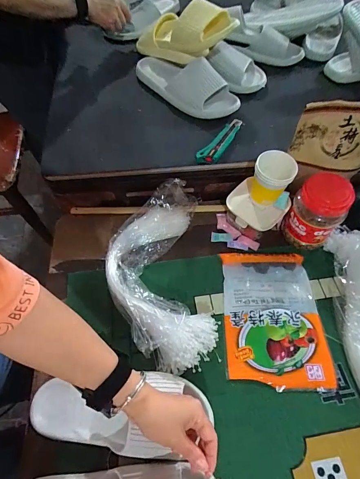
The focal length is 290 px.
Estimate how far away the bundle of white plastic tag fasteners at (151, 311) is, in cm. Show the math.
Edges: (164, 183), (200, 369)
True span parallel to the image plane: about 35.3 cm
Span in the image = sqrt((200 - 164)^2 + (369 - 183)^2) = 189 px
Depth = focal length * true span / span in the image = 290 * 35.3 / 189 = 54.2 cm
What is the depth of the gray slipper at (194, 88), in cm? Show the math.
Edges: (145, 57), (224, 117)
True span parallel to the image plane: about 23.6 cm
Span in the image = sqrt((224 - 145)^2 + (117 - 57)^2) = 99 px
Depth = focal length * true span / span in the image = 290 * 23.6 / 99 = 69.1 cm
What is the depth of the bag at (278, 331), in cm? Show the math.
Edges: (278, 254), (278, 391)
True span parallel to the image plane: about 24.9 cm
Span in the image = 391 - 254 = 137 px
Depth = focal length * true span / span in the image = 290 * 24.9 / 137 = 52.7 cm
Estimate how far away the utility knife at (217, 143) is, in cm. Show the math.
Edges: (198, 164), (242, 121)
True span parallel to the image plane: about 13.0 cm
Span in the image = sqrt((242 - 198)^2 + (164 - 121)^2) = 62 px
Depth = focal length * true span / span in the image = 290 * 13.0 / 62 = 60.8 cm
